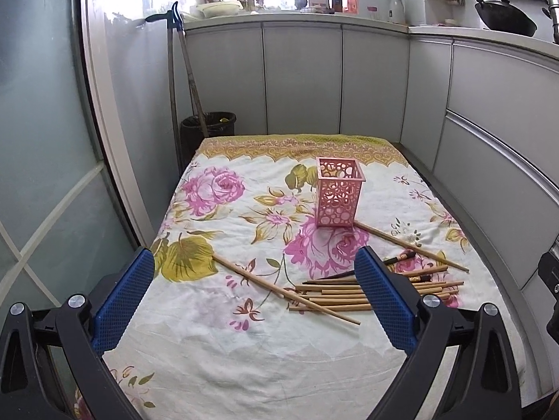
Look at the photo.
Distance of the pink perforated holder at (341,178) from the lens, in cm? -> 36.5 centimetres, roughly.
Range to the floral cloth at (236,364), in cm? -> Estimated at 21.9 centimetres.
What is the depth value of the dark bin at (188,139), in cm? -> Maybe 106.2 centimetres.
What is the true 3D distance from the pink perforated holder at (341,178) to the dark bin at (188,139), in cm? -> Around 84.1 centimetres.
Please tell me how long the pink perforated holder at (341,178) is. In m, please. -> About 0.121 metres.
